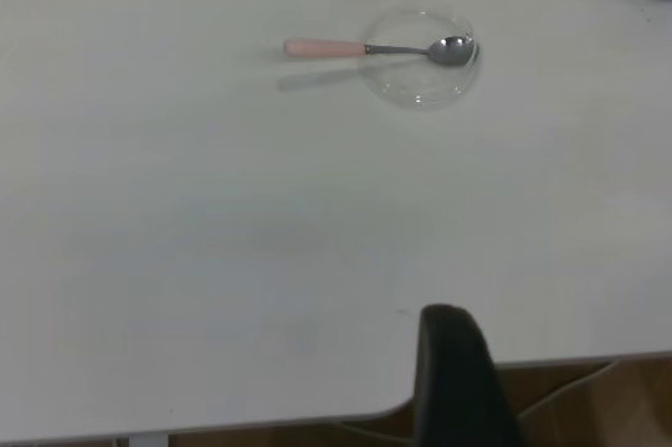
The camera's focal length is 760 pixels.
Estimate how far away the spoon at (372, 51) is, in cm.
55.8
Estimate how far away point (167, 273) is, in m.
0.49
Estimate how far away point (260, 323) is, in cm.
47.7
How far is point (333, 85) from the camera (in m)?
0.55
